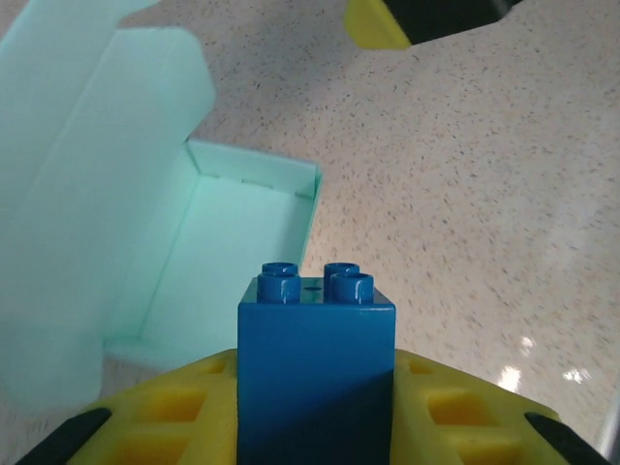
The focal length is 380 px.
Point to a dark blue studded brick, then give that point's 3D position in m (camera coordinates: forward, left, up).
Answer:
(316, 349), at (0.074, -0.001, -0.023)

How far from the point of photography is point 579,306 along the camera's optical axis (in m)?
0.273

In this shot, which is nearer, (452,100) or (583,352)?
(583,352)

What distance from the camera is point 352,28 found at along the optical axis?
167 mm

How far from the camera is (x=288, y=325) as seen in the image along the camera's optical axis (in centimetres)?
7.4

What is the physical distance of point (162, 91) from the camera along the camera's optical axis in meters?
0.220

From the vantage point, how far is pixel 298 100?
1.111 ft

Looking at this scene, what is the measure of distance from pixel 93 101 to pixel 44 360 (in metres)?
0.124

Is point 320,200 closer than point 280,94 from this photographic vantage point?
Yes

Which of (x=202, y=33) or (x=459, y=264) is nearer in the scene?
(x=459, y=264)

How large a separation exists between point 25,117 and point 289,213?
184 millimetres

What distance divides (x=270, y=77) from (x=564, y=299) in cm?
30.4

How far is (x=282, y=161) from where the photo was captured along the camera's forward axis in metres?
0.267

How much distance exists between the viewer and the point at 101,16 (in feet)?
0.547

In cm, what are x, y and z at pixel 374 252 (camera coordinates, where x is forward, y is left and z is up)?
(28.8, -4.9, -1.6)

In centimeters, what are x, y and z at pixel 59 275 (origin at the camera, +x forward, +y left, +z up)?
(17.7, 11.8, -2.1)

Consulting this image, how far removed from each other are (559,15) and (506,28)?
59 millimetres

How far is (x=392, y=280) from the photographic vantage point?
0.280 m
